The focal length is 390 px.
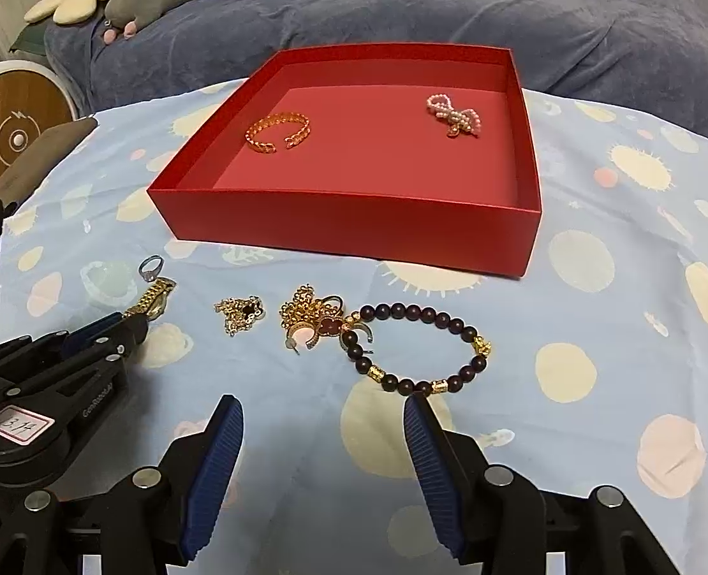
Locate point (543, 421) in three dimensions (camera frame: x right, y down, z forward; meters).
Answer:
(0.091, 0.062, 0.163)

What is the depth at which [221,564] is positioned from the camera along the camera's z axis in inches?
5.37

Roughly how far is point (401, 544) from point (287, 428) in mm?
76

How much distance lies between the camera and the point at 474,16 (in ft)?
2.020

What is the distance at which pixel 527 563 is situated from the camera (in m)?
0.049

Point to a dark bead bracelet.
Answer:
[417, 347]

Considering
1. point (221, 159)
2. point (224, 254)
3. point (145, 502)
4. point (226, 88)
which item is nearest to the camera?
point (145, 502)

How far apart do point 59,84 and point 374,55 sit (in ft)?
3.734

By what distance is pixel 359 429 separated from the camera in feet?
0.567

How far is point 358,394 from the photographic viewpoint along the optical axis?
0.602ft

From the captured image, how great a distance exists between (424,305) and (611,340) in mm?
109

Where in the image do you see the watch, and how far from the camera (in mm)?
(159,296), 236 mm

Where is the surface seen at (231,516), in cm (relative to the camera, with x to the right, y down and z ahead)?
(-5.4, 10.5, 15.1)

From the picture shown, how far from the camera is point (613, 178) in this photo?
0.240 meters

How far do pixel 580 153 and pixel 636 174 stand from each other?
56mm

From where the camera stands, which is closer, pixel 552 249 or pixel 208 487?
pixel 208 487

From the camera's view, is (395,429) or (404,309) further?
(404,309)

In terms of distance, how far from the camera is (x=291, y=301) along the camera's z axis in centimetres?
22.2

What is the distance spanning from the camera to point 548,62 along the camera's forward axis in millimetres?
619
